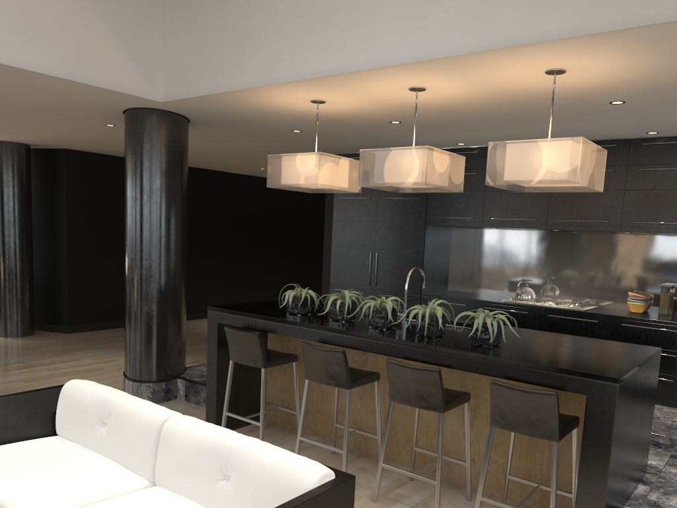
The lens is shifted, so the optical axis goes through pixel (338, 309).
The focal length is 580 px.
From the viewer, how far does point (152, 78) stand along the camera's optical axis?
15.9 ft

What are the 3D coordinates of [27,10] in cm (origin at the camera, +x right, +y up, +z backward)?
(-215, 207, -403)

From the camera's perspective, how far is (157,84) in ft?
16.1

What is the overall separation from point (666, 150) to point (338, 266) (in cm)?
400

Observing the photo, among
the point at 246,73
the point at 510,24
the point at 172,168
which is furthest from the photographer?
the point at 172,168

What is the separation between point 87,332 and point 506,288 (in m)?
6.25

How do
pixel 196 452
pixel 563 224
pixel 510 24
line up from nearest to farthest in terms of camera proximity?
pixel 196 452 < pixel 510 24 < pixel 563 224

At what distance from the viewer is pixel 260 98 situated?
4.62m

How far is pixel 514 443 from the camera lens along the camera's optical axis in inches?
152

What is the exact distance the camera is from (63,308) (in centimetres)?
882

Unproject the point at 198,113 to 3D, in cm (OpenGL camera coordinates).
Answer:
(-129, 181, -537)

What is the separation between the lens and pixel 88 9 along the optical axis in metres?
4.37

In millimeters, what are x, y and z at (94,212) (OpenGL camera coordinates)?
(-3745, 1491, -8946)

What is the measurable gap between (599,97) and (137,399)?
143 inches

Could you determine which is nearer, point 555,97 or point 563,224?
point 555,97

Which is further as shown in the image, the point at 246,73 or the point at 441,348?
the point at 246,73

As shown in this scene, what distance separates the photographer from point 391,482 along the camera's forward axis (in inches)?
161

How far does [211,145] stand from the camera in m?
7.43

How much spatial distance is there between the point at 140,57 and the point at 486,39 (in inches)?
115

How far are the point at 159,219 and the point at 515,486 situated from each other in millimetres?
3792

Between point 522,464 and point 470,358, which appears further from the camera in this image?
point 522,464

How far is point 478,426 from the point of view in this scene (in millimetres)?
4000

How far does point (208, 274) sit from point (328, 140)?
5.00 meters
